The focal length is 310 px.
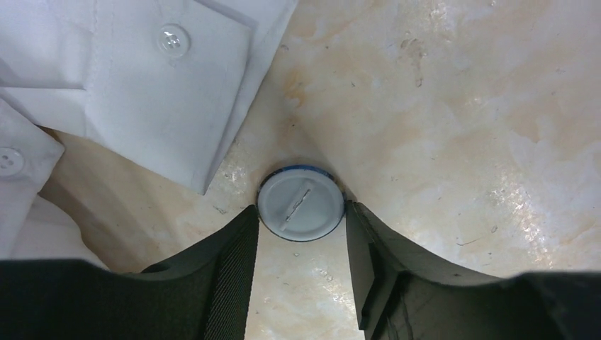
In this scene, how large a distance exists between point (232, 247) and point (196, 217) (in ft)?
0.234

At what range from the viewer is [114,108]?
0.121 m

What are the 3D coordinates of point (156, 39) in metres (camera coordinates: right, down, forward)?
(-0.054, -0.048, 0.110)

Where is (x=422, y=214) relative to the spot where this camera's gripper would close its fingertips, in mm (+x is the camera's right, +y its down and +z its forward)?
(58, 3, 3)

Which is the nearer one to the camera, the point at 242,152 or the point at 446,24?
the point at 446,24

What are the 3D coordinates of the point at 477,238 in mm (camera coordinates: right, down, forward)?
(89, 36, 158)

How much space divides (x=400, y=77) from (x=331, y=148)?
41 mm

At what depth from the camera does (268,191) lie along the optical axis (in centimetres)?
14.2

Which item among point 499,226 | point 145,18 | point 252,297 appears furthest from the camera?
point 252,297

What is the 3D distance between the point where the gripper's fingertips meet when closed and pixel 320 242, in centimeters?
2.4

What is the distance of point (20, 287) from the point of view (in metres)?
0.032

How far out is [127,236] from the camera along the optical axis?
162mm

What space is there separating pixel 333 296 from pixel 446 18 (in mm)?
151

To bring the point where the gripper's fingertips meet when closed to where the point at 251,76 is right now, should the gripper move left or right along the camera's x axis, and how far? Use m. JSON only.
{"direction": "left", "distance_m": 0.021}

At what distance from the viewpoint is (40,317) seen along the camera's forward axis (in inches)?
1.19

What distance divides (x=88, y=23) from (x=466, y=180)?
16.8 centimetres

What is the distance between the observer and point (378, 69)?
0.397 feet

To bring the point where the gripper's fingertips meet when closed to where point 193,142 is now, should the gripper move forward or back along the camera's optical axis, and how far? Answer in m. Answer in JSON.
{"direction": "back", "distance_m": 0.023}

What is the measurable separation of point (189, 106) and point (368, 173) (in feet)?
0.271

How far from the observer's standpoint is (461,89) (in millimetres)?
124

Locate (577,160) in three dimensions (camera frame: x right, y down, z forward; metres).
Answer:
(0.123, -0.004, 0.137)

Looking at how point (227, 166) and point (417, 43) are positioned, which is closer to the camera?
point (417, 43)

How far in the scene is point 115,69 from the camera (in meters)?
0.115

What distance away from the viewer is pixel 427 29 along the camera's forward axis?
0.114m

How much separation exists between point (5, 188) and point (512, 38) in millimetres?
195

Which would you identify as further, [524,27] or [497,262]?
[497,262]

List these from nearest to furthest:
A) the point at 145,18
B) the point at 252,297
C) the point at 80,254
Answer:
the point at 145,18, the point at 80,254, the point at 252,297
